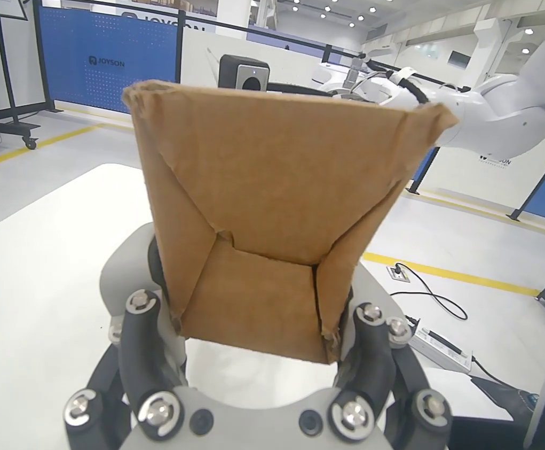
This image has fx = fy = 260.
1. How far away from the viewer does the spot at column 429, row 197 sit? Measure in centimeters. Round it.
306 centimeters.
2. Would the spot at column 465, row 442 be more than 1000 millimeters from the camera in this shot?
No.
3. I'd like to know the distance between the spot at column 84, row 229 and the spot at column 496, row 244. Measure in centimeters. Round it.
306 centimeters.
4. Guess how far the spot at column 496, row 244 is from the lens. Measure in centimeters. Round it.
233 centimeters.
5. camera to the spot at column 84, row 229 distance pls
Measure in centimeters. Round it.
37 centimeters.
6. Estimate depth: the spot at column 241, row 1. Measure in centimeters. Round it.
368 centimeters.
